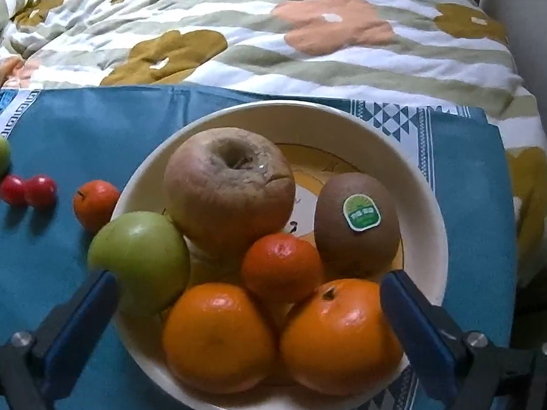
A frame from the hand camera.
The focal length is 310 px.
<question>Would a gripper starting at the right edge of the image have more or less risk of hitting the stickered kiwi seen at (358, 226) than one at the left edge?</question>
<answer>More</answer>
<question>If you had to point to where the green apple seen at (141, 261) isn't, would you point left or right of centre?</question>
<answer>Right</answer>
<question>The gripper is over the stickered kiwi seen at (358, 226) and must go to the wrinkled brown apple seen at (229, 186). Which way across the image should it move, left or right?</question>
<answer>Left</answer>
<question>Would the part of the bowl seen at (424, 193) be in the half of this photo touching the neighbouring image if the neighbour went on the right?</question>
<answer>Yes</answer>
